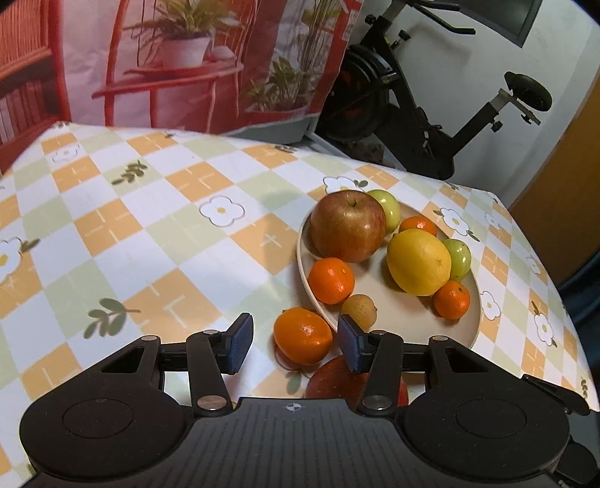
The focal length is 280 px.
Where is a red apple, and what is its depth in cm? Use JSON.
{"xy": [347, 229], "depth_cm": 21.4}
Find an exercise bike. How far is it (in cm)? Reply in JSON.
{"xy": [357, 109], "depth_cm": 114.4}
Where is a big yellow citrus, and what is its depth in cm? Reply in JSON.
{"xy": [419, 265], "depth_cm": 21.4}
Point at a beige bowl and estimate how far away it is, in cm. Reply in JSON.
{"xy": [407, 315], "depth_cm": 23.5}
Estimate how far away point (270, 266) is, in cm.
23.8
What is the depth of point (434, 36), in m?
0.92
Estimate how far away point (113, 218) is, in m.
0.22
